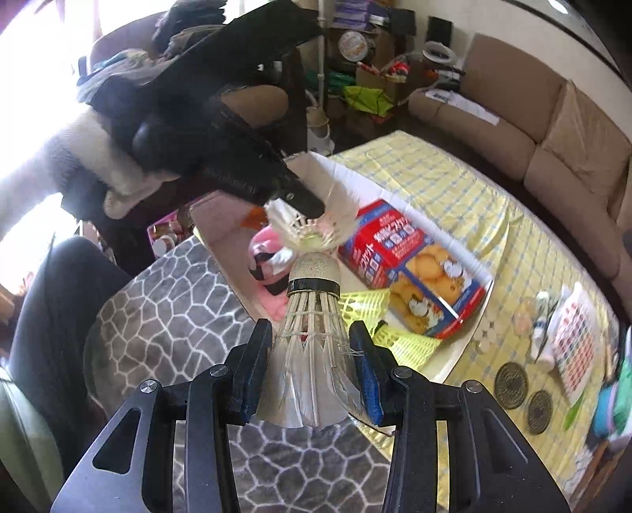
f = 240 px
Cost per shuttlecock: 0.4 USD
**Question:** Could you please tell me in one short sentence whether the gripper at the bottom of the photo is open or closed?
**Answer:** The gripper is partly open, with its jaws around a shuttlecock.

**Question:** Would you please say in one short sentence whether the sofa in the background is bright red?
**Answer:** No, the sofa is brown.

**Question:** For my depth test, please say which of the grey patterned mat at 170,316 and point 334,93 is the farther object.
**Answer:** Point 334,93

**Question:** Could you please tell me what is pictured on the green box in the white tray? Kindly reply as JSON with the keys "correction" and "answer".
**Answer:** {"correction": "The box is mainly red and blue, not green.", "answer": "Round golden-brown snacks are pictured on it."}

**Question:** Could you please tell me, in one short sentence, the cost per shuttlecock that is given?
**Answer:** The cost per shuttlecock is 0.4 USD.

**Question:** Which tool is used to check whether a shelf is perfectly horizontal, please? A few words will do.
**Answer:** A spirit level

